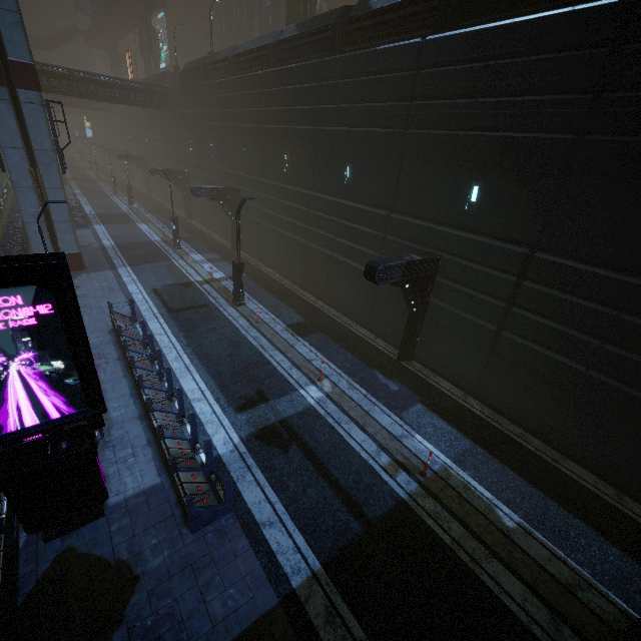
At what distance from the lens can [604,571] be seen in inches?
297

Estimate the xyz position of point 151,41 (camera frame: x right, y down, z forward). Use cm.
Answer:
(-2421, -4001, 4597)

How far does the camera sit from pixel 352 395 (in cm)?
1218

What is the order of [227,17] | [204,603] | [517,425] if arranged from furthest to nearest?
[227,17] → [517,425] → [204,603]

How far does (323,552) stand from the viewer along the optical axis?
7270 mm

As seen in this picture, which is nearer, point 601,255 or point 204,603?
point 204,603

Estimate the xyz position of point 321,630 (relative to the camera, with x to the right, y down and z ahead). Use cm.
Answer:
(1, 588, 608)

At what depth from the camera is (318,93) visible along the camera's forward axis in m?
15.9

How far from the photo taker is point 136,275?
1995 centimetres

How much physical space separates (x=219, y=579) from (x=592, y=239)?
12.5 meters

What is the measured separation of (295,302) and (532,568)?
14.8 meters

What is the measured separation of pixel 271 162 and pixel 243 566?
20979 millimetres

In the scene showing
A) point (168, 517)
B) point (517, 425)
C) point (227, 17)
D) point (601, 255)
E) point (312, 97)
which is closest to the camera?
point (168, 517)

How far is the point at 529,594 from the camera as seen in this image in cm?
698

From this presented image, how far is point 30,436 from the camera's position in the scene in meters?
5.82

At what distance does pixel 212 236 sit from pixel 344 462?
85.0 feet

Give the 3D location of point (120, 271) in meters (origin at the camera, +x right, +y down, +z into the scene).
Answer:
(-12.62, -3.07, 20.25)

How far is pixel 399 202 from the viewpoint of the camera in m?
13.8

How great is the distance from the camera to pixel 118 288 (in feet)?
59.3

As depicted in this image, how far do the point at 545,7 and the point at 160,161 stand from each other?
42.4 meters

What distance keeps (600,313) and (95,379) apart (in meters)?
12.5

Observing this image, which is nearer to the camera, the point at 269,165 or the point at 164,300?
the point at 164,300

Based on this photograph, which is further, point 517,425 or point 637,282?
point 517,425
